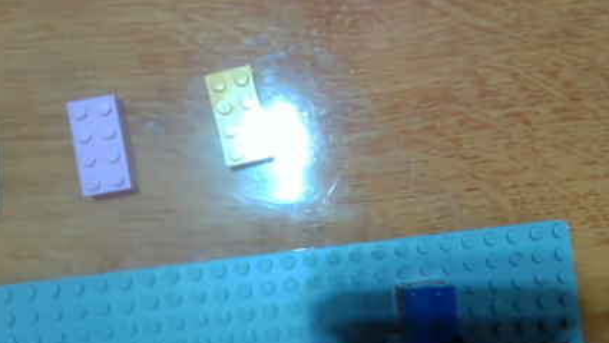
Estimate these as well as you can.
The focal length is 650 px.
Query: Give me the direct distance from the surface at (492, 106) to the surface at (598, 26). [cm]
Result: 4.8 cm
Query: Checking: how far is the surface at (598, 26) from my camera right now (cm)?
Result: 23.3 cm
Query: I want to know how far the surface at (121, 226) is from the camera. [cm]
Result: 22.6 cm
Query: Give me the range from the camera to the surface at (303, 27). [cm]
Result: 23.2 cm
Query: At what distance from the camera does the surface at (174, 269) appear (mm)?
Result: 221 mm
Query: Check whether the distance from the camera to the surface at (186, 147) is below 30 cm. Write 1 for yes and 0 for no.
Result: 1
